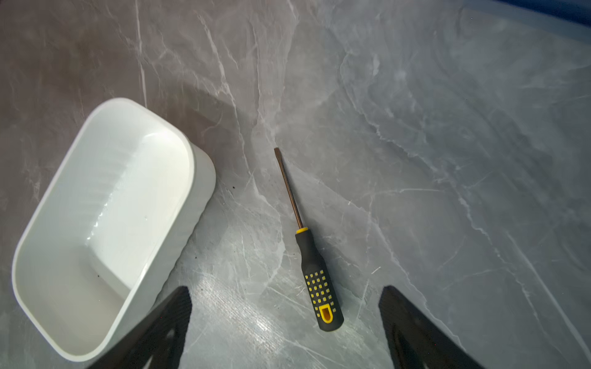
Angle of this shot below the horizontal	78 degrees
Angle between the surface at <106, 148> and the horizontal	81 degrees
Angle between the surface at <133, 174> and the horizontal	3 degrees
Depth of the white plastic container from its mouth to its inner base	6.2 cm
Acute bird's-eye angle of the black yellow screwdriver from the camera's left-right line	70 degrees
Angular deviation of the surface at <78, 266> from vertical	27 degrees
